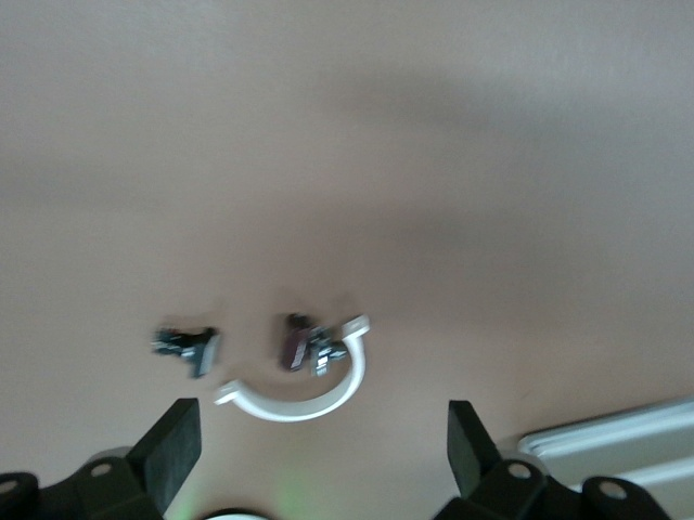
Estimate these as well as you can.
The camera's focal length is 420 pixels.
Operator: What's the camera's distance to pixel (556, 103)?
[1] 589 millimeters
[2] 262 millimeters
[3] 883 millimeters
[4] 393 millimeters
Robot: 4
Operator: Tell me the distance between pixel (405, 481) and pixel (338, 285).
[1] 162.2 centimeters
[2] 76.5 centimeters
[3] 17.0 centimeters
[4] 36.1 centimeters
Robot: 4
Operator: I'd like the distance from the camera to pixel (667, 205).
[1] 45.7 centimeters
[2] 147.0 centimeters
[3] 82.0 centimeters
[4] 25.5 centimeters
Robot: 1
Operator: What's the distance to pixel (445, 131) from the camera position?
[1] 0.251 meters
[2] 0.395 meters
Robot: 2
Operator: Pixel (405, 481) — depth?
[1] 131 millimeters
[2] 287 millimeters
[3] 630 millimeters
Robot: 3
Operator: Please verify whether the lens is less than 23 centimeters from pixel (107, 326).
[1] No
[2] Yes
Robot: 1
